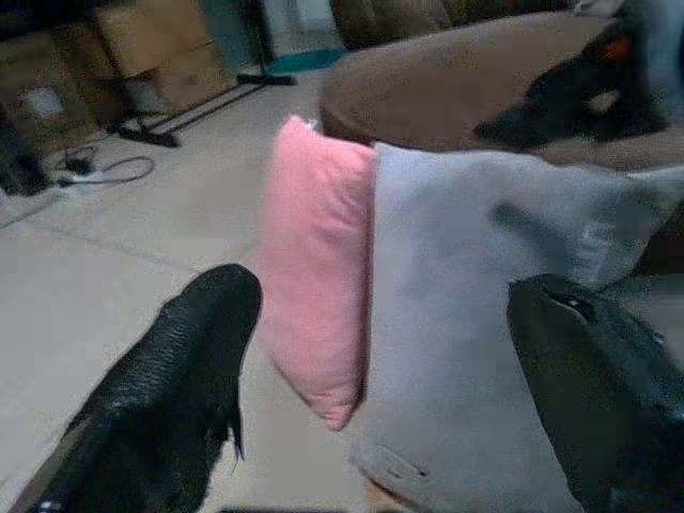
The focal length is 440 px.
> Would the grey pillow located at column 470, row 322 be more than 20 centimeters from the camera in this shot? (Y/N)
Y
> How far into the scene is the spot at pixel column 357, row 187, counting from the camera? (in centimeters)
About 47.6 centimeters from the camera.
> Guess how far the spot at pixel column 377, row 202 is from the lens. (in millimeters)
About 461 millimeters.
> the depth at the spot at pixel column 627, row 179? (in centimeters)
33.1 centimeters from the camera.
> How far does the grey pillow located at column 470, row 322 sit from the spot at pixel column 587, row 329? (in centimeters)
approx 32.8 centimeters
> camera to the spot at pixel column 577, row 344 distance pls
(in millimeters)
Estimated at 74 millimeters.
